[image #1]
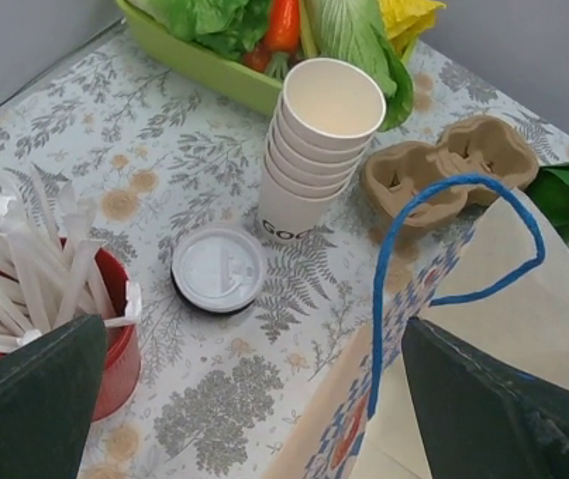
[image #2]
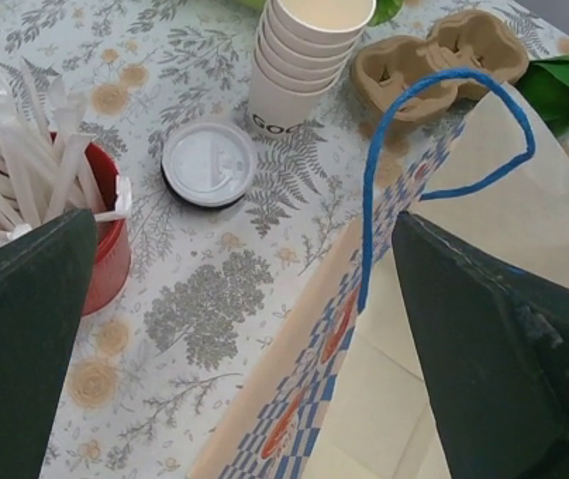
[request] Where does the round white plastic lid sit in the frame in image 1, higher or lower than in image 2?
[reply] lower
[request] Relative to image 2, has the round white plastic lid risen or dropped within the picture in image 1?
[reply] dropped
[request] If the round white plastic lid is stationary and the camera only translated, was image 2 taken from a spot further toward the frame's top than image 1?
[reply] no
